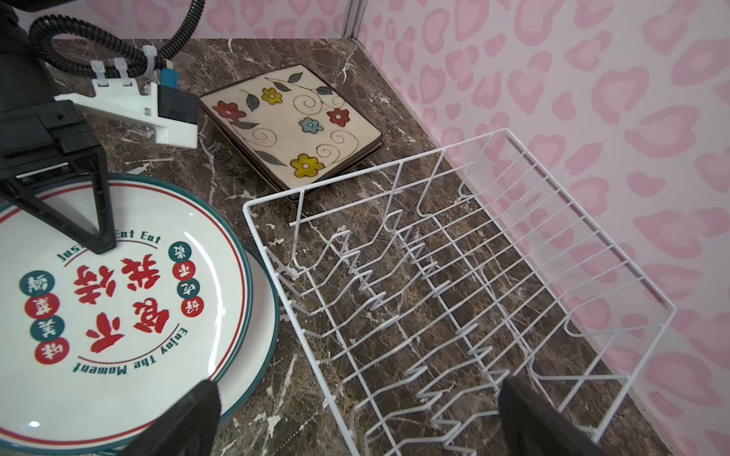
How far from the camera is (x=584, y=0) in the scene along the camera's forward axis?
39.4 centimetres

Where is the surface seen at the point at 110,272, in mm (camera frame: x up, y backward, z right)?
(-36, -239, -218)

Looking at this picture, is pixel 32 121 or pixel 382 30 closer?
pixel 32 121

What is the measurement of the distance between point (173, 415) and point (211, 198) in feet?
1.183

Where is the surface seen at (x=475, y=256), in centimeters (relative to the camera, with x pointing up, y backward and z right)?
(-4.5, -48.3, 18.4)

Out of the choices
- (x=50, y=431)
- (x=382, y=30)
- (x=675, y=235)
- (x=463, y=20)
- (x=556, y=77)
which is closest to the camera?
(x=50, y=431)

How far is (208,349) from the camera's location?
0.258 meters

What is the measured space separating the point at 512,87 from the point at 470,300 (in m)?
0.342

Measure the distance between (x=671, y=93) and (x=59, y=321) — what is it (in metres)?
0.661

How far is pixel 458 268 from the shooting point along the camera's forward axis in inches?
18.06

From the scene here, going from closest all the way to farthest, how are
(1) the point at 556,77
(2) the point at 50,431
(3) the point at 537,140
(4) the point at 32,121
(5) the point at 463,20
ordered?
1. (4) the point at 32,121
2. (2) the point at 50,431
3. (1) the point at 556,77
4. (3) the point at 537,140
5. (5) the point at 463,20

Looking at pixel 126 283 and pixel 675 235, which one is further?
pixel 675 235

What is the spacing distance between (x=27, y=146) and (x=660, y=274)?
26.42 inches

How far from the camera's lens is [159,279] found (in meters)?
0.256

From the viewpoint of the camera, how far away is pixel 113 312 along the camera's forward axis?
0.775 feet

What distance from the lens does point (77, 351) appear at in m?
0.219

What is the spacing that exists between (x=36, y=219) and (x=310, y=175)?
269mm

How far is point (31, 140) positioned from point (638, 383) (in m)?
0.757

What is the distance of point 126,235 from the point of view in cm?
24.6

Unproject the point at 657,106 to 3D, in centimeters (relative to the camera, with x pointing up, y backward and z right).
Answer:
(14.1, -36.7, 36.3)

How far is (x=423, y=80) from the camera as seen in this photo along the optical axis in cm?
62.9

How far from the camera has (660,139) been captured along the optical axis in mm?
372

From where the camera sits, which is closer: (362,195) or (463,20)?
(362,195)
